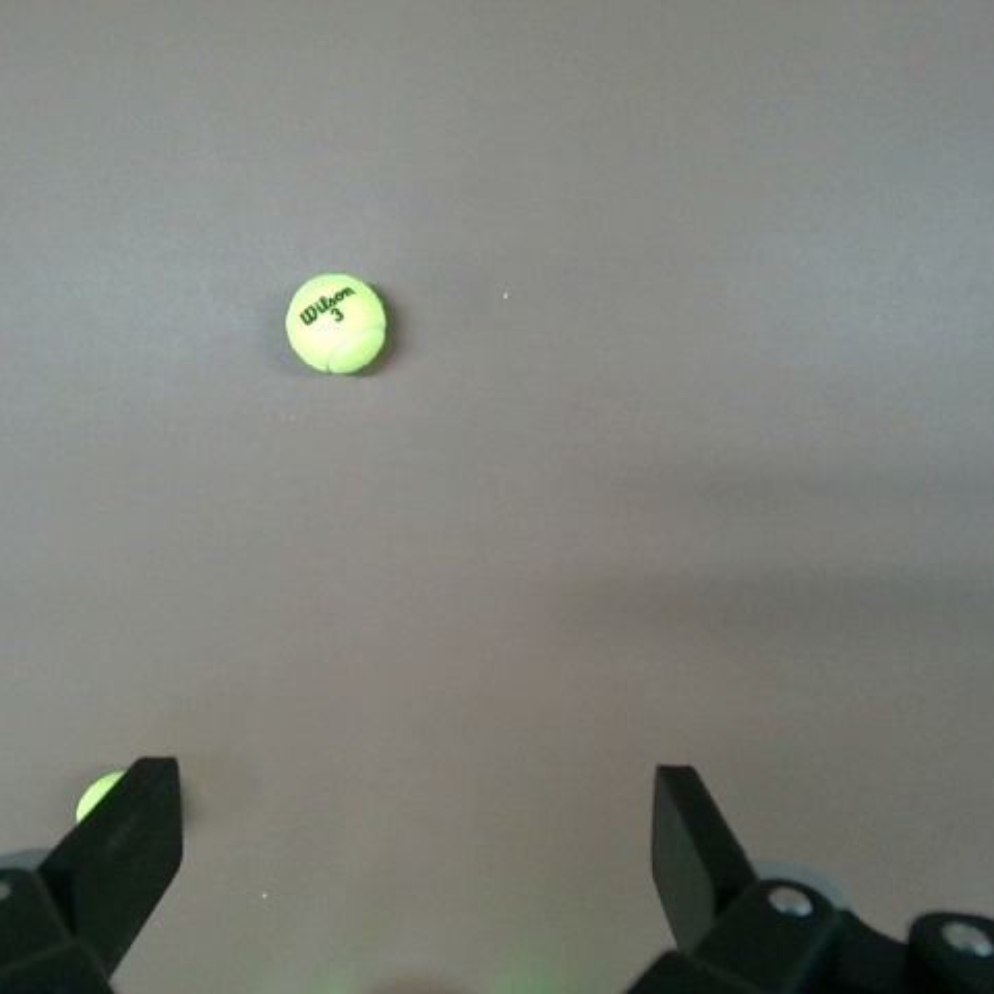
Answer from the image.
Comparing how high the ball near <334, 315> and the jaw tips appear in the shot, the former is higher.
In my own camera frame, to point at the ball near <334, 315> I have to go up.
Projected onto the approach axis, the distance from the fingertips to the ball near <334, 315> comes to 38.8 centimetres.
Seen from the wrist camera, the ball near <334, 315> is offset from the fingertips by 8.0 centimetres left.
